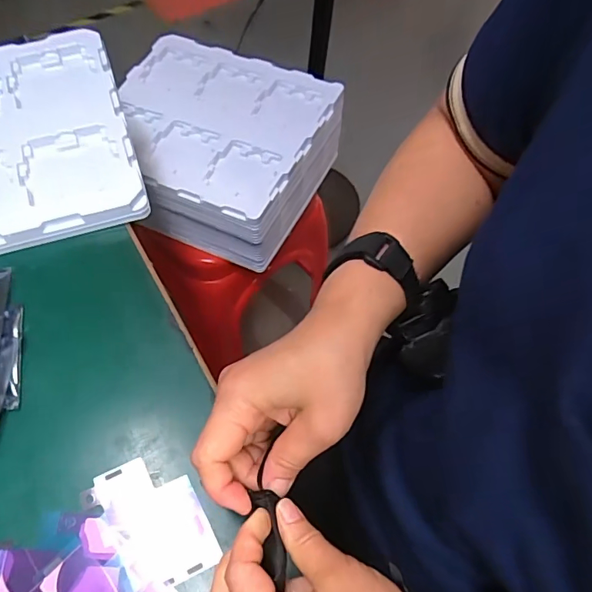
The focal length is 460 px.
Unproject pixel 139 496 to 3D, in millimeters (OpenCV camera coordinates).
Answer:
(-107, 136, 282)

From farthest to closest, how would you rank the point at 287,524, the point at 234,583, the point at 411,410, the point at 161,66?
the point at 161,66, the point at 411,410, the point at 287,524, the point at 234,583

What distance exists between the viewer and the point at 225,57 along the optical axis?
2.590 feet

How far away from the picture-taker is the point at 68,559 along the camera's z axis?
0.828 feet

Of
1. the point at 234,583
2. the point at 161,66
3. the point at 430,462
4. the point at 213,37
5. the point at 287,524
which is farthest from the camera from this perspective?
the point at 213,37

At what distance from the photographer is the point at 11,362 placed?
0.324 m

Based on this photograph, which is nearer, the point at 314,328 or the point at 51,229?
the point at 314,328

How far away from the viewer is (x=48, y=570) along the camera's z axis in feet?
0.808

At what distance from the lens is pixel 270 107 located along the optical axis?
74.9 cm

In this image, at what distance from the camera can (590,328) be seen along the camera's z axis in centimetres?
18.9

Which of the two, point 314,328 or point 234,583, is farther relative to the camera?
point 314,328

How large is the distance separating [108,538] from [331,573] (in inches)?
6.10

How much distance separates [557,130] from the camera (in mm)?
234

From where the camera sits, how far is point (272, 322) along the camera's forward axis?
1252 millimetres

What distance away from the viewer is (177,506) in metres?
0.282

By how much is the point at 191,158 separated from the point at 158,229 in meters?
0.126

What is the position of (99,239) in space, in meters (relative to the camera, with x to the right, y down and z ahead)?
(-0.183, -0.050, 0.416)

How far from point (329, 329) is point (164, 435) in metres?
0.147

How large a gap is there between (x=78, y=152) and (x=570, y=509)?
478 mm

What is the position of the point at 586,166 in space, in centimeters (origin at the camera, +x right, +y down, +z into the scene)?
(11.7, -5.0, 22.3)

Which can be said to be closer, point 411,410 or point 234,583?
point 234,583

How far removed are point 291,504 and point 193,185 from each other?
50.9 cm

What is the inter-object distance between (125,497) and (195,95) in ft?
2.115
